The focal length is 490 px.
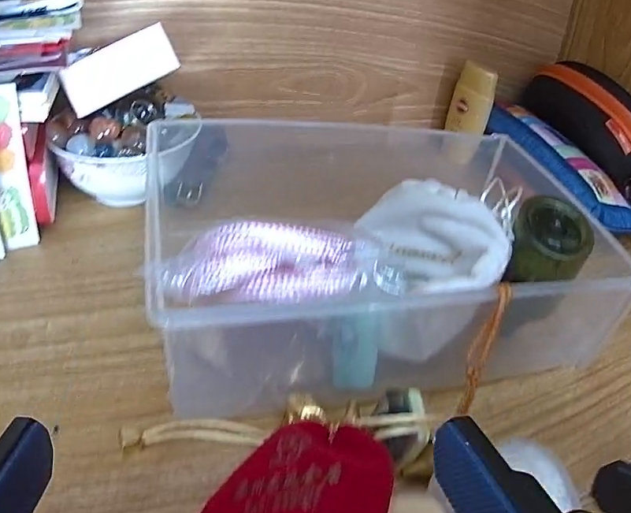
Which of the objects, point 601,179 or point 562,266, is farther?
point 601,179

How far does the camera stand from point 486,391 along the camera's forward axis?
249 millimetres

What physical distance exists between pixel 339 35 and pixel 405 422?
0.327 meters

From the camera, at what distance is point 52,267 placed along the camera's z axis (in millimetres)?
260

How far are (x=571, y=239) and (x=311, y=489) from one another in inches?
6.35

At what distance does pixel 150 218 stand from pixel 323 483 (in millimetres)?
123

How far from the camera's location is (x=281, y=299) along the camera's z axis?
0.168 m

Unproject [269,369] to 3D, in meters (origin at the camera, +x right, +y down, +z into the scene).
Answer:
(-0.018, 0.045, 0.189)

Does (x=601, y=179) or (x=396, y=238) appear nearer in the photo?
(x=396, y=238)

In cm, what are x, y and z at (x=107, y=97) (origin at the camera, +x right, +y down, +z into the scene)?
(-12.6, -10.2, 27.1)

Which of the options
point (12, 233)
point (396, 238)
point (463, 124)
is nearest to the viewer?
point (396, 238)

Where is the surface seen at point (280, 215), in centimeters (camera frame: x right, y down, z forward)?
(-2.4, -2.8, 33.5)

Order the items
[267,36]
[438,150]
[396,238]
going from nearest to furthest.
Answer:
[396,238]
[438,150]
[267,36]

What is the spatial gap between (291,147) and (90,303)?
0.154m

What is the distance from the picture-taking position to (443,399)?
0.786ft

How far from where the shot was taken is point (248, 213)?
12.93 inches

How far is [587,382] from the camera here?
268mm

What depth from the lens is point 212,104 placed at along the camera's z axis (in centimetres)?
38.1

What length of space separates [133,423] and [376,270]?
0.409 ft

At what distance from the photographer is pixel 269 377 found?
0.193m

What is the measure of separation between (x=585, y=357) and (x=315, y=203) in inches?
8.24

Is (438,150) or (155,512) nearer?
(155,512)

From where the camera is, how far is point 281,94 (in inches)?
15.78
